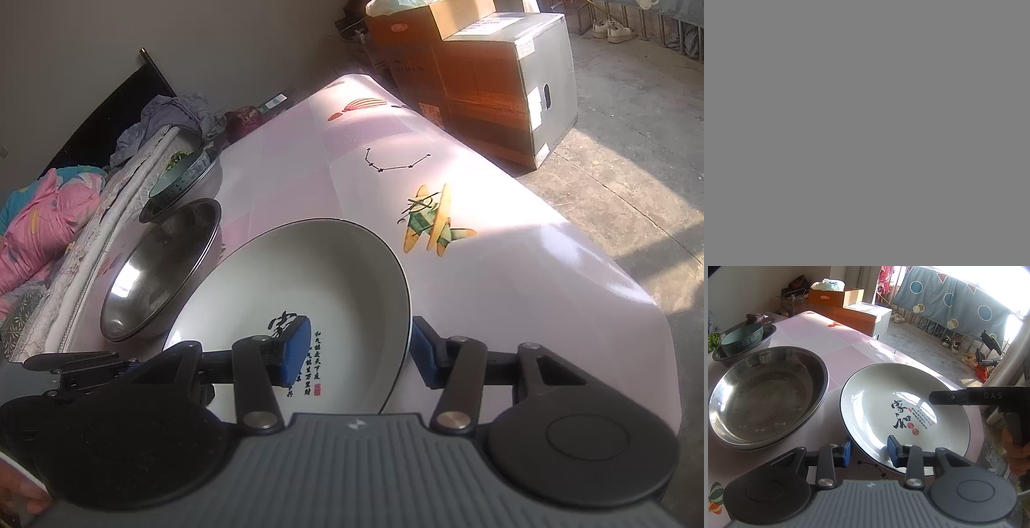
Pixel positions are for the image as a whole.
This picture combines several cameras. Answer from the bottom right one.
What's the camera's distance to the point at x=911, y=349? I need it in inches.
59.2 inches
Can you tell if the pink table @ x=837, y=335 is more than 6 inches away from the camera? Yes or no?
yes
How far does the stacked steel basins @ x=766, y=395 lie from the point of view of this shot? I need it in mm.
188 millimeters
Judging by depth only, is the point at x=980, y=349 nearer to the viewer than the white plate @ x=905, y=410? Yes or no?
no
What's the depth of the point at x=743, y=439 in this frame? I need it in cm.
13.3 centimeters
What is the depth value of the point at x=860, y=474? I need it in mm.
149 millimeters
